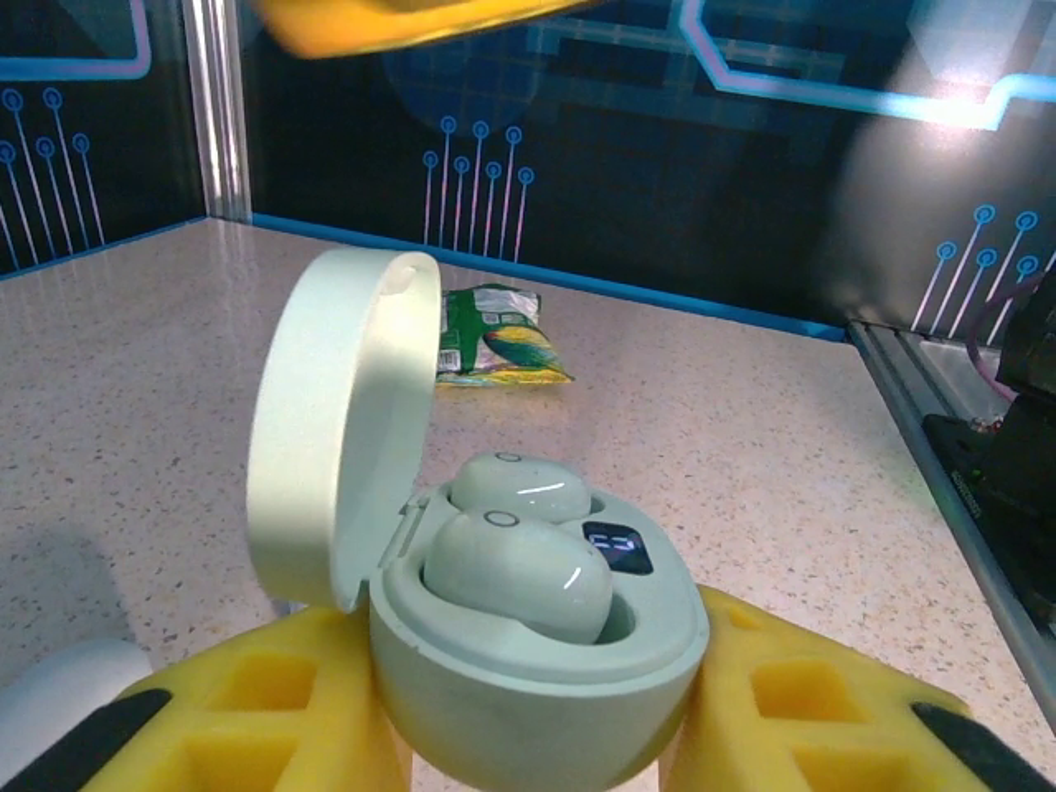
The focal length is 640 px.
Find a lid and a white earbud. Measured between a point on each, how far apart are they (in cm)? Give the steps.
Lid: pixel (350, 370), depth ≈ 5.5 cm
White earbud: pixel (497, 561), depth ≈ 6.5 cm
Gap across the image ≈ 2.3 cm
Depth gap = 6.5 - 5.5 = 1.0 cm
Total distance = √(gap across the image² + depth gap²) = √(2.3² + 1.0²) = 2.5 cm
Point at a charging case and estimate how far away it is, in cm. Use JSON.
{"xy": [512, 708], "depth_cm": 5.8}
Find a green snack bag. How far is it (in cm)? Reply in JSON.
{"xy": [492, 342], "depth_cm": 45.1}
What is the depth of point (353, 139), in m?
0.72
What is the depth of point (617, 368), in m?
0.50
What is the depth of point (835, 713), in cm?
6.3
